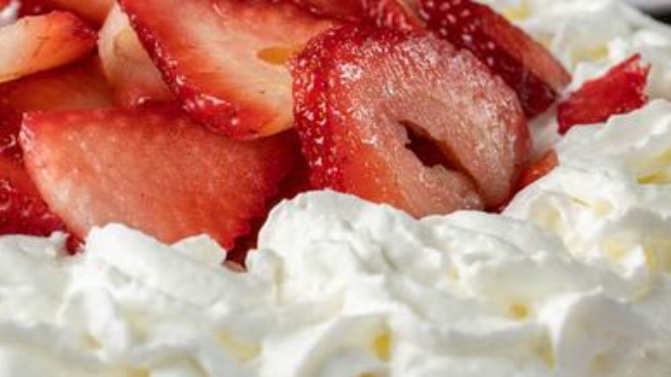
> In this picture, how far from the camera is the strawberry slice @ (x=151, y=173)?
53.9cm
> How long would the strawberry slice @ (x=151, y=173) be if I held it up to a ruler?
4.5cm
